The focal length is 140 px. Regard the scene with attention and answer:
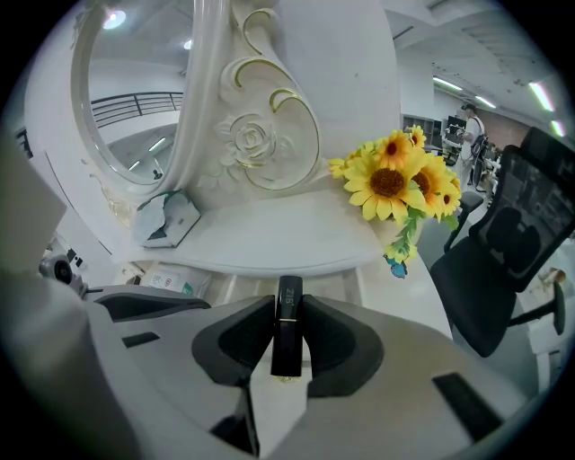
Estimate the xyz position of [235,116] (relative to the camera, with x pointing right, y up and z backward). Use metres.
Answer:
(-0.067, 0.145, -0.138)

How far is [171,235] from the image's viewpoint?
6.91 inches

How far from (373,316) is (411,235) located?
0.091 meters

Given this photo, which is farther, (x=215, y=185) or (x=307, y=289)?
(x=215, y=185)

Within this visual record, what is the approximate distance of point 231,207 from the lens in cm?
23.7

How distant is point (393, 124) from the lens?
6.02 inches

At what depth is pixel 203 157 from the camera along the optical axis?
17.6cm

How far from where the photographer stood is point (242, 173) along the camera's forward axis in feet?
0.635

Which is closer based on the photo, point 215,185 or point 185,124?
point 185,124

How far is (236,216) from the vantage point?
0.683ft

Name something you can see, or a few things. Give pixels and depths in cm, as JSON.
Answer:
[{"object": "shallow white drawer", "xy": [334, 286], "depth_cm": 16.8}, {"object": "slim black lipstick tube", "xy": [288, 334], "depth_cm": 9.0}]

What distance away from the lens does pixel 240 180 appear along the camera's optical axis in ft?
0.665

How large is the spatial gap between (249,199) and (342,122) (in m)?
0.192

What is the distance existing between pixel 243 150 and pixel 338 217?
5.69 inches

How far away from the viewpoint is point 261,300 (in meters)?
0.096

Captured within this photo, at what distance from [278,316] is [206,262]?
0.358 ft

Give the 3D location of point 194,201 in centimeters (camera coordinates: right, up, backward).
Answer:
(-18.3, 5.5, -23.2)
